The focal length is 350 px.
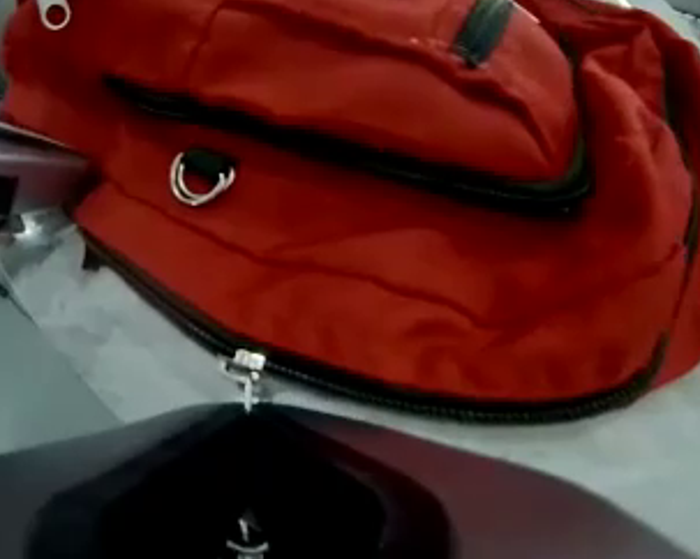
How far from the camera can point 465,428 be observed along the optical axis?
0.363 ft

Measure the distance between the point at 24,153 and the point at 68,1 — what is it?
0.077 metres

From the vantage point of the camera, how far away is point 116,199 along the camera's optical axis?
14.2 centimetres

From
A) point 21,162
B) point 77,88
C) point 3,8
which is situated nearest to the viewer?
point 21,162

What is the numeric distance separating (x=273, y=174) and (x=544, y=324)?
0.382 feet

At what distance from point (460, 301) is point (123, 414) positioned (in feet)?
0.420

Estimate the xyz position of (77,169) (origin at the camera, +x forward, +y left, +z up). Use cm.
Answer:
(13.5, 13.6, 5.4)

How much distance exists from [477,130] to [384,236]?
50 millimetres

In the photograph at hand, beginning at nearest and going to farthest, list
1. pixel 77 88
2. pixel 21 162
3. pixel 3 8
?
pixel 21 162 < pixel 77 88 < pixel 3 8

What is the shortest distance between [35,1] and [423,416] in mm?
246

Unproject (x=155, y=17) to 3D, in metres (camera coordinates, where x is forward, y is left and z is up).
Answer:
(0.107, 0.077, 0.113)

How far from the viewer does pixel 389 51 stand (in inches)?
4.56

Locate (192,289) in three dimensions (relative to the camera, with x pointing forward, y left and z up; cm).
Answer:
(12.6, 6.0, -0.5)

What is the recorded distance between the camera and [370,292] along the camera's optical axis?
0.120m

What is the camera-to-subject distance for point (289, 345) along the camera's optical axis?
0.384 ft

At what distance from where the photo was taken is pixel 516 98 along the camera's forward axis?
4.62 inches

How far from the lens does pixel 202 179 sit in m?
0.147

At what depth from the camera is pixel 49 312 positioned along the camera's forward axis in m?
0.133

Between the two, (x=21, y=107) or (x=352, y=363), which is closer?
(x=352, y=363)

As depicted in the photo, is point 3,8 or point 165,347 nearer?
point 165,347

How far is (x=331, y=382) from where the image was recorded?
11.6 cm

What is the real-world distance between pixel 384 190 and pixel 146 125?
12.1cm
